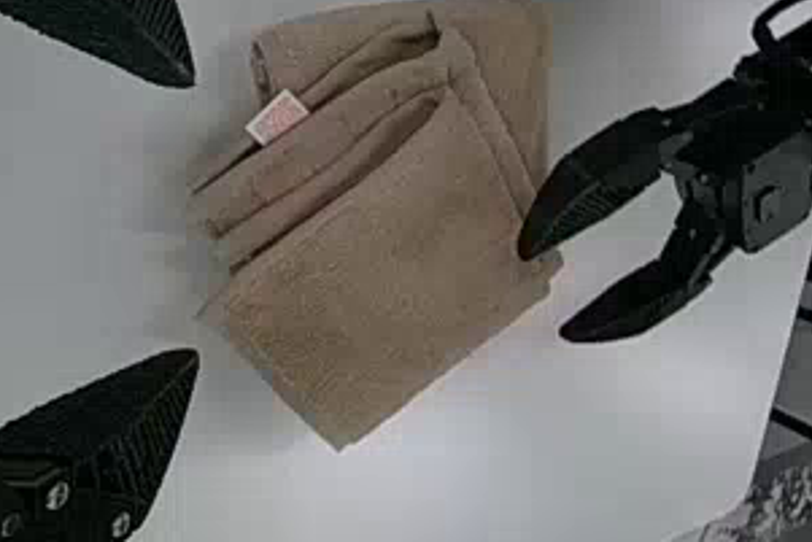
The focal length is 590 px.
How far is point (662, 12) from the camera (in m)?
0.441
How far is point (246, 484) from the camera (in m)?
0.342
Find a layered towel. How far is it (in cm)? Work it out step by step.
Pixel: (381, 230)
Endpoints: (363, 7), (388, 416)
Size in pixels = √((388 - 363)² + (416 - 7)²) = 410 px
Physical size ≈ 22.3 cm
Distance from the camera = focal length · physical size / size in pixels = 590 · 22.3 / 410 = 32.1 cm
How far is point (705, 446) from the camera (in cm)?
62.6
